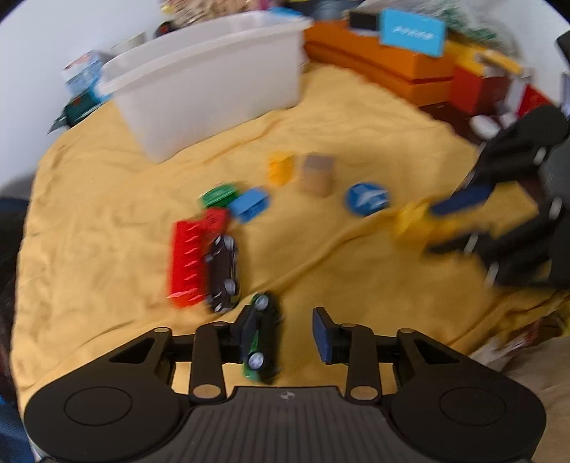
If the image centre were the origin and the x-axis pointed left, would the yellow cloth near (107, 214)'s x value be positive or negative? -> Positive
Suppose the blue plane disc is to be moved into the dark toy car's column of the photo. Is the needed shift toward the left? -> Yes
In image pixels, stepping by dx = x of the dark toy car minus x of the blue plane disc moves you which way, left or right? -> Left
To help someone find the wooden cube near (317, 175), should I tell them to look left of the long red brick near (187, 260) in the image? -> No
